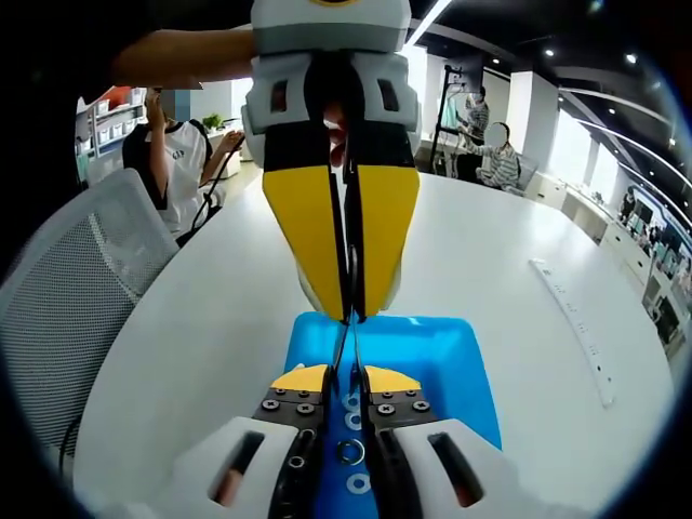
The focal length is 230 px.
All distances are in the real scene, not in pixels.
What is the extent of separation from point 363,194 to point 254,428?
0.078m

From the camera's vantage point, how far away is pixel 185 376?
0.138 m

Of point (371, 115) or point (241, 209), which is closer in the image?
point (371, 115)

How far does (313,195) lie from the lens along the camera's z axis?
0.064m

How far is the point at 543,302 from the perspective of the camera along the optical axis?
232mm

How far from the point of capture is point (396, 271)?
6.8 centimetres

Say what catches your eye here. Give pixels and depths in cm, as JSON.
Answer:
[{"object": "container", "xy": [433, 358], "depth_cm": 16.2}]

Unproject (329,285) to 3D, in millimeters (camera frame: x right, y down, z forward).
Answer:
(-5, 6, 64)

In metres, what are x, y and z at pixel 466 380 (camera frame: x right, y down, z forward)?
(0.079, 0.078, 0.124)

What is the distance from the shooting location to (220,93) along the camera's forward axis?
9.243 feet

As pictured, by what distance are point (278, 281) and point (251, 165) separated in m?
3.838

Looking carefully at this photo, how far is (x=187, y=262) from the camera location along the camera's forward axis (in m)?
0.253

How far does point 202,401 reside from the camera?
126 mm

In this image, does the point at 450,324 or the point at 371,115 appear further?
the point at 450,324

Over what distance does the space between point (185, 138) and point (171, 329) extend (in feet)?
2.494

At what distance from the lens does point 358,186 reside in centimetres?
6.7

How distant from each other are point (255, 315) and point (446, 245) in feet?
0.906

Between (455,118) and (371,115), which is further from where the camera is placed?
(455,118)
